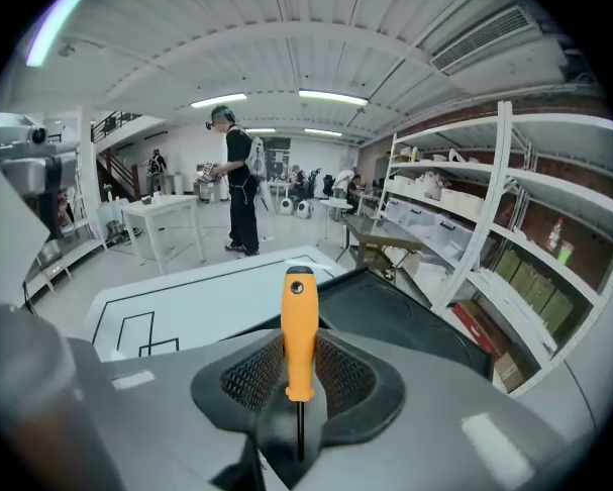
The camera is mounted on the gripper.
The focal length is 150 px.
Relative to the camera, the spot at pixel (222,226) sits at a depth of 9 feet.
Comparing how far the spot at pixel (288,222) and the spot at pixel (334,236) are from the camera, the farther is the spot at pixel (288,222).
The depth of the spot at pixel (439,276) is 4 feet.
